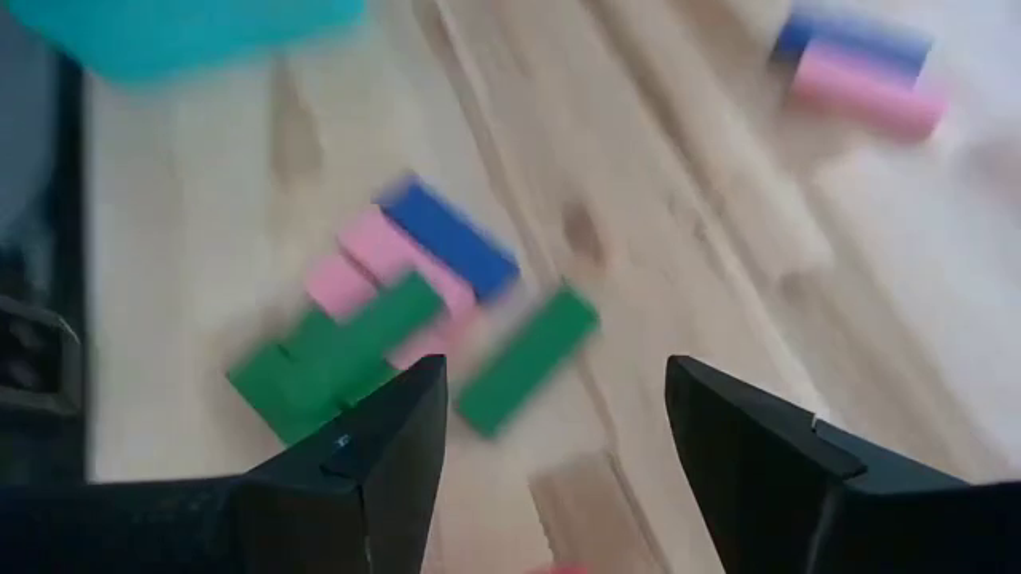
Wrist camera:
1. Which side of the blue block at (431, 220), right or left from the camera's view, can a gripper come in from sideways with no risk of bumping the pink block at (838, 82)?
left
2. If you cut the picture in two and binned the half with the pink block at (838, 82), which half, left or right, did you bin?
right
